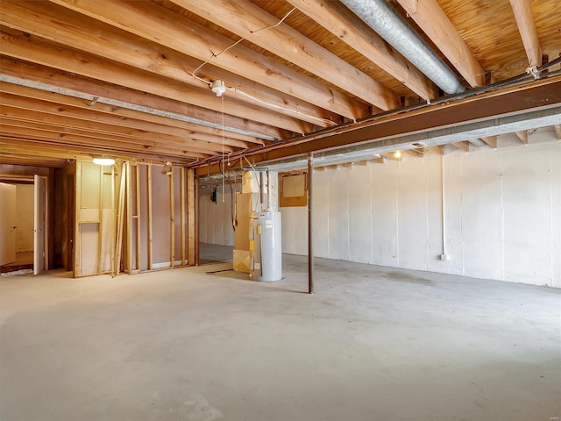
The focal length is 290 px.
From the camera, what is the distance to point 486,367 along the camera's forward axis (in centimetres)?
209

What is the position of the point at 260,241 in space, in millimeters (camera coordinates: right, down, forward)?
(-324, 511, 4738)

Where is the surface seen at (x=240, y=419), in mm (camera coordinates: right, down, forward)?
(-220, 1153, 1591)

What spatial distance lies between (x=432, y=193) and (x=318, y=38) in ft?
14.6

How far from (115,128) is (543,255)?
639cm

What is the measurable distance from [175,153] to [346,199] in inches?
155

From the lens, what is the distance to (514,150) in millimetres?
4621

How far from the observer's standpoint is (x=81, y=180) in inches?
206

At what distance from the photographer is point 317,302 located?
12.0 ft

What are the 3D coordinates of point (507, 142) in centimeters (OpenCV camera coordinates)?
(368, -110, 467)

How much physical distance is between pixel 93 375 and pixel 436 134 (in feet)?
12.8

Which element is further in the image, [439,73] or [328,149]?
[328,149]

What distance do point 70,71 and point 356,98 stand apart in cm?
260

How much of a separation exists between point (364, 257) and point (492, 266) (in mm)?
2368

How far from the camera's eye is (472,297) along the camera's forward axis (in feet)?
12.5

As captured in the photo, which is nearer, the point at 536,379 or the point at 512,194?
the point at 536,379

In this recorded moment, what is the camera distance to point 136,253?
560cm

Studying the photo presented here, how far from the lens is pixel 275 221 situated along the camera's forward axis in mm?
4805

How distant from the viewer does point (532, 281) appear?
176 inches

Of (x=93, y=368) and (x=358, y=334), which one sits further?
(x=358, y=334)

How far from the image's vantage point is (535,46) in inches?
74.5

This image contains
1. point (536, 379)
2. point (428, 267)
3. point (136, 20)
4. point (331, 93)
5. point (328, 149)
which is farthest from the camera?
point (428, 267)

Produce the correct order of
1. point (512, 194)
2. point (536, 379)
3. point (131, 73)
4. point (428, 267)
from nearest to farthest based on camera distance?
point (536, 379) < point (131, 73) < point (512, 194) < point (428, 267)
